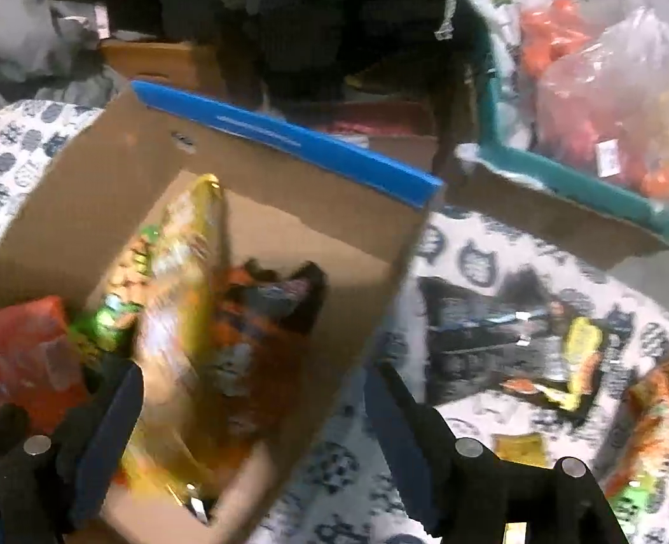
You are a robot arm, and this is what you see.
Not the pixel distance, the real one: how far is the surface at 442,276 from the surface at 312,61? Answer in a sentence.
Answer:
Taking depth into account, the surface at 442,276 and the surface at 312,61 are 339 millimetres apart.
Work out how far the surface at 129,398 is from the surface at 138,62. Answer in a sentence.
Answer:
The distance of the surface at 129,398 from the surface at 138,62 is about 873 millimetres.
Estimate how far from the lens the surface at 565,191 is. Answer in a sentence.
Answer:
The surface at 565,191 sits 397 millimetres from the camera.
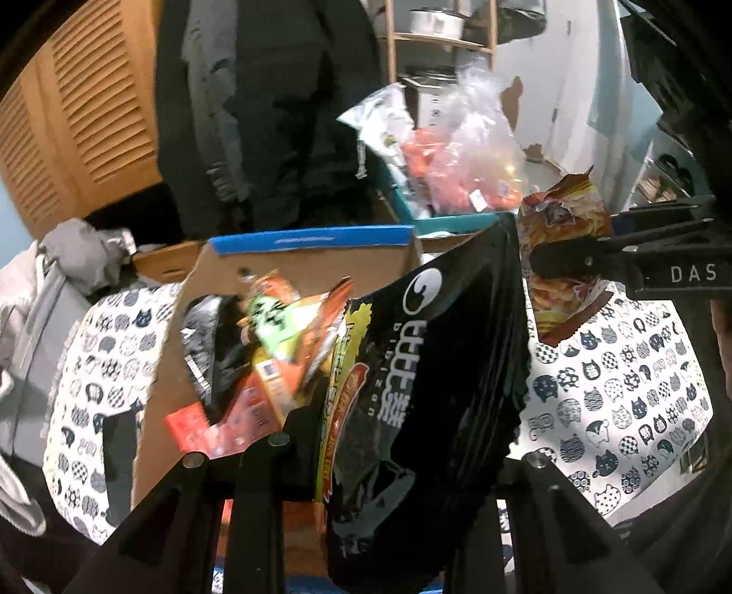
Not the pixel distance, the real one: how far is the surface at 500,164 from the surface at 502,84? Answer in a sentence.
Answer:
Taking depth into account, the surface at 500,164 and the surface at 502,84 are 175 millimetres apart.
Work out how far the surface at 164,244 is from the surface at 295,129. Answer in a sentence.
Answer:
The distance of the surface at 164,244 from the surface at 295,129 is about 593 millimetres.
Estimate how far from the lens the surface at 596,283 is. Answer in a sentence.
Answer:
The surface at 596,283 sits 115 millimetres from the camera.
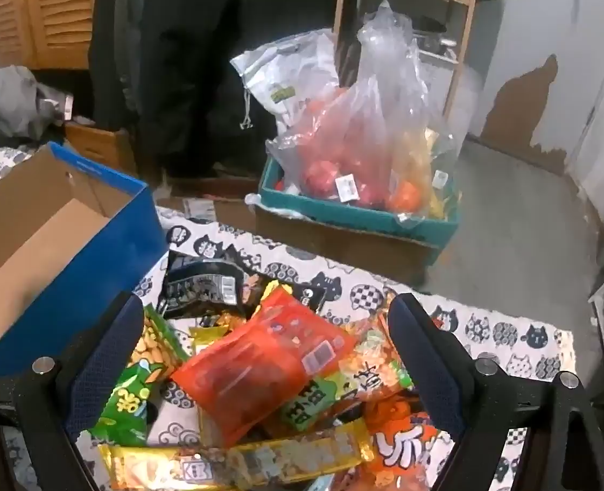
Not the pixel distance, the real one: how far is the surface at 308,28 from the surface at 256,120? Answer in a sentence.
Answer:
Taking depth into account, the surface at 308,28 and the surface at 256,120 are 219 millimetres apart.
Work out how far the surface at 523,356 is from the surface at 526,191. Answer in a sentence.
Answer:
The distance of the surface at 523,356 from the surface at 526,191 is about 1236 millimetres.
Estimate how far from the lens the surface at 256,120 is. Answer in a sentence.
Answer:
The surface at 256,120 sits 597 millimetres from the camera.
